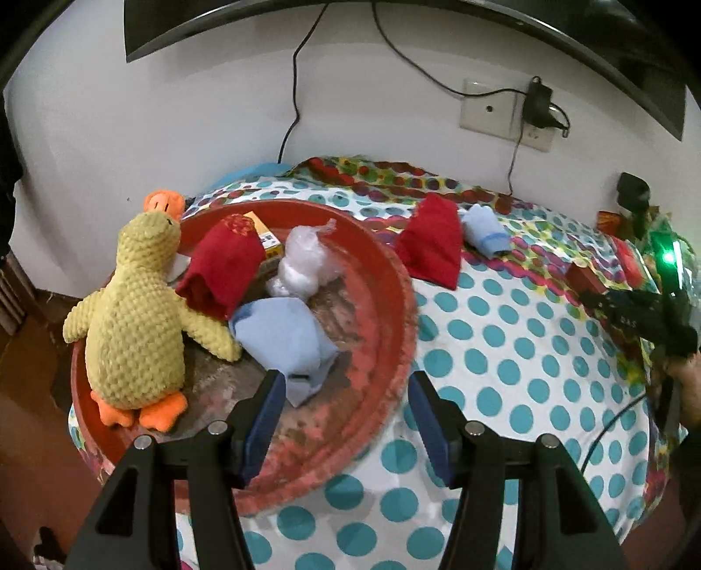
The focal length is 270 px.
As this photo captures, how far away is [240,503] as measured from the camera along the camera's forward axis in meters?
0.10

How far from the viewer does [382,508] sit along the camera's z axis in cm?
13.0

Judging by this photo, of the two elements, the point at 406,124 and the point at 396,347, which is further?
the point at 406,124

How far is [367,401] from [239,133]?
0.45 meters

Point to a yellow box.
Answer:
[265,232]

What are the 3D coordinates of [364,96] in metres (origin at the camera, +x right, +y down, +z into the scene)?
(0.027, -0.305, 0.314)

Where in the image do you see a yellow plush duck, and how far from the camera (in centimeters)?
(135, 307), 15.1 centimeters

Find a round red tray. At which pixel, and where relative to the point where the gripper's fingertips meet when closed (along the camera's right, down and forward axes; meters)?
[394, 307], offset (0.039, -0.031, 0.084)

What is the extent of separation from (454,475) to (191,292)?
0.684ft

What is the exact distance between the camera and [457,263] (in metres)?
0.26

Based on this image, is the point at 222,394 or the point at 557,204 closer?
the point at 222,394

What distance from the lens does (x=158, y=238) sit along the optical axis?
0.18 m

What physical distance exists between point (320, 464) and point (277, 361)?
0.07m

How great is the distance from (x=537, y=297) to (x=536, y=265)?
0.06 metres

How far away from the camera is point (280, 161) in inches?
15.68

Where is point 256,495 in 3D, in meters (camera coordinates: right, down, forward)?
(-0.046, 0.099, 0.106)

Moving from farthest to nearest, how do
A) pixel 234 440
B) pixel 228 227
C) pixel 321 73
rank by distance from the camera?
pixel 321 73
pixel 228 227
pixel 234 440

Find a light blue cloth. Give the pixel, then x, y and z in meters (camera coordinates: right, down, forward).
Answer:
(285, 337), at (-0.039, 0.023, 0.169)

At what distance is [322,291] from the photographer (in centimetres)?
25.1

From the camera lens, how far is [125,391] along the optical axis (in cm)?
12.8

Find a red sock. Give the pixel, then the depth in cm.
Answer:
[223,267], 17.8 cm

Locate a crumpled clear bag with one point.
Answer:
(302, 262)

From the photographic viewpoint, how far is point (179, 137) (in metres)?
0.37
